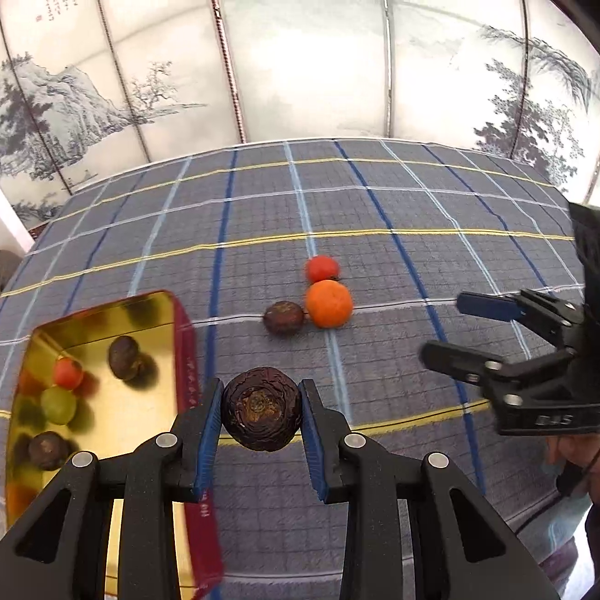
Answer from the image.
Operator: Say the depth of the red tomato at 69,371. [inches]
Robot: 9.0 inches
Operator: I'd like to know the width of the orange at 327,301. [inches]
Robot: 1.6 inches
Operator: Could you tell me how far apart the orange at 327,301 and the red tomato at 69,371 really are, in inches?
Robot: 10.0 inches
Operator: distance from camera to the dark wrinkled fruit at 261,403, in inches?
Robot: 4.2 inches
Operator: Please report the distance between the lens and the orange at 327,301. [inches]
Robot: 9.1 inches
